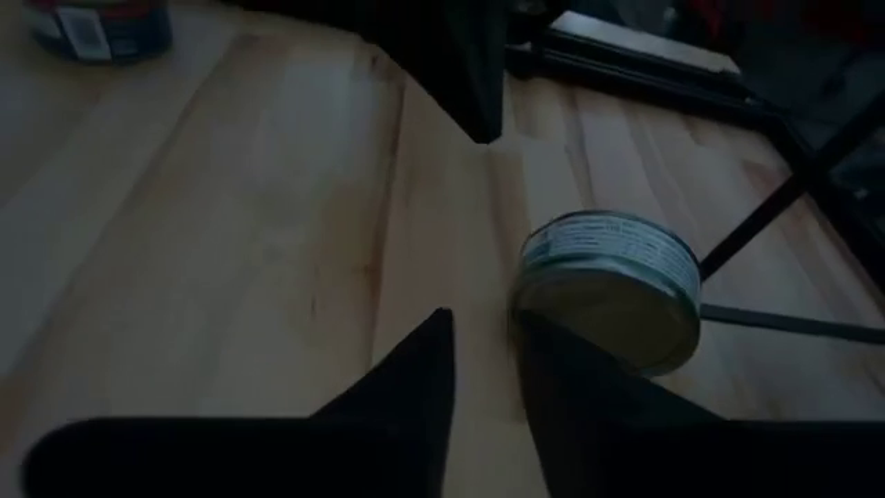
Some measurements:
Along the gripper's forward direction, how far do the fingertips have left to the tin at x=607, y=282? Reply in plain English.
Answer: Measured along the approach axis, the fingertips are short of the tin at x=607, y=282 by 6.7 centimetres.
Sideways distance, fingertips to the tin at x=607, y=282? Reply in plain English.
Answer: The lateral offset of the tin at x=607, y=282 from the gripper fingertips is 5.4 centimetres to the right.
